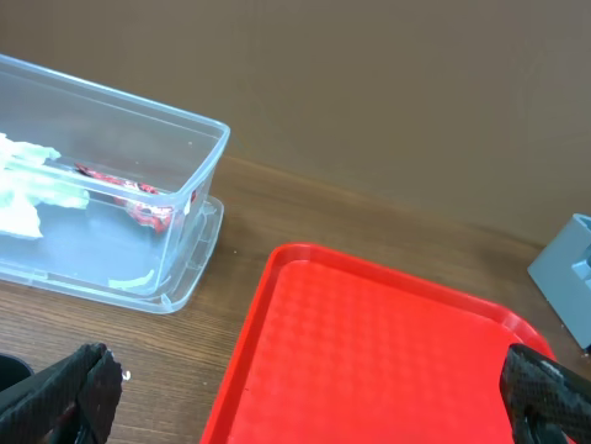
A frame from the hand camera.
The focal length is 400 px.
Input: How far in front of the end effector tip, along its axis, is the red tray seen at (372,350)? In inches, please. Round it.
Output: The fingertips would come level with the red tray seen at (372,350) after a forward move of 8 in.
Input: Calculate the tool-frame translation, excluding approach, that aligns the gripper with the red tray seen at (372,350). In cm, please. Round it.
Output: To center the red tray seen at (372,350) on the tool axis, the gripper moves 5 cm right and 18 cm down.
